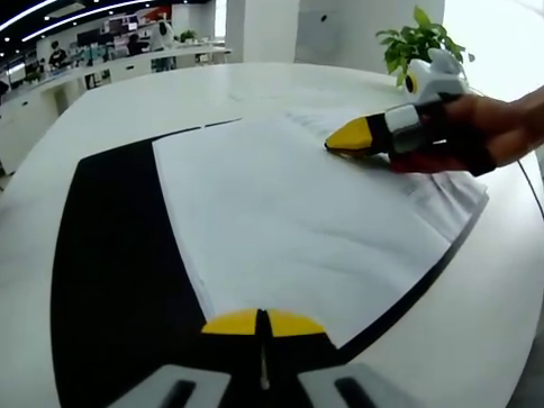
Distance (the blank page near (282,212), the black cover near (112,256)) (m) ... 0.13
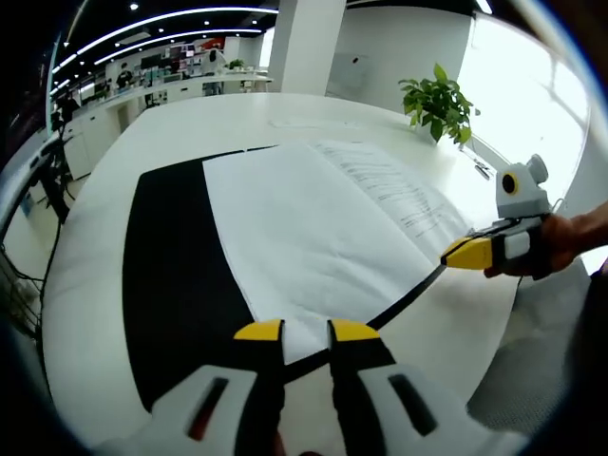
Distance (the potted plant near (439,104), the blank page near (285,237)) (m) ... 0.88
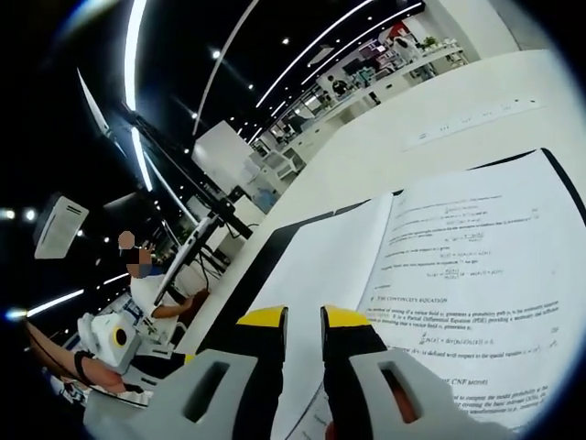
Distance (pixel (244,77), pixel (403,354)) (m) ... 5.02
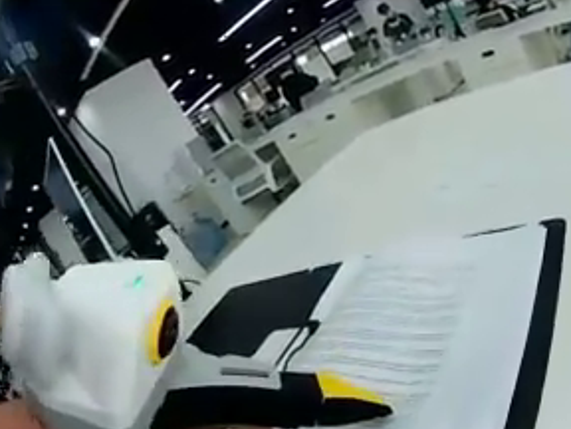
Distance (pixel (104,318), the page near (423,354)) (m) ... 0.20
